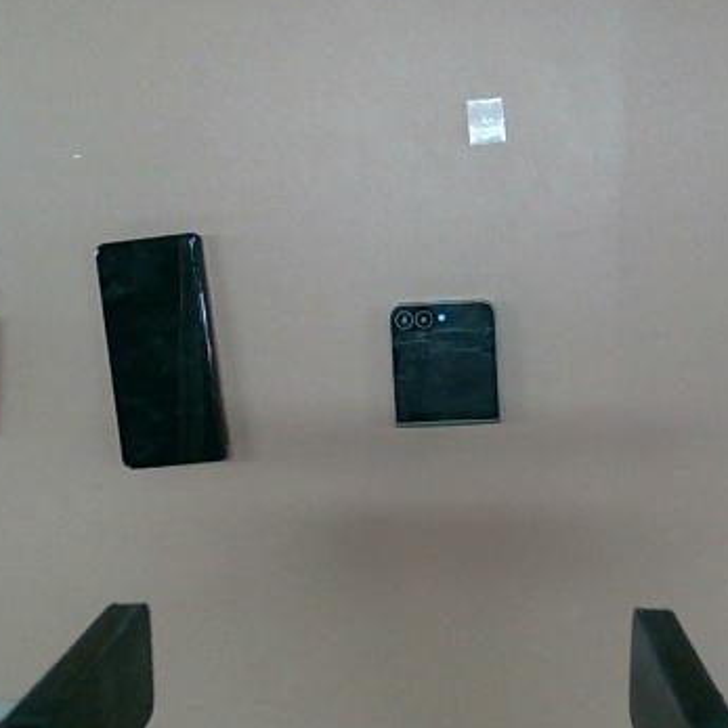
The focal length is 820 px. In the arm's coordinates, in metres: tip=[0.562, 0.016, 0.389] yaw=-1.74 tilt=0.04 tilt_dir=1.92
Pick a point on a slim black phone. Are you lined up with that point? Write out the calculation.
Slim black phone: at (152, 280)
Spot straight below the gripper: (448, 349)
Gap right in the image ≈ -0.201 m
Gap up in the image ≈ 0.052 m
Image right, in the arm's axes = (cos(yaw), sin(yaw)) = (cos(-1.74), sin(-1.74)) = (-0.168, -0.986)
Image up, in the arm's axes = (-sin(yaw), cos(yaw)) = (0.986, -0.168)
Move = gap right × image right + gap up × image up = -0.201 × (-0.168, -0.986) + 0.052 × (0.986, -0.168) = (0.085, 0.189) m
Target = tip + move = (0.562, 0.016) + (0.085, 0.189) = (0.647, 0.205) m
Distance to move = √(0.085² + 0.189²) = 0.207 m
Lined up (within 0.02 m)? 0.207 ≥ 0.02, so no
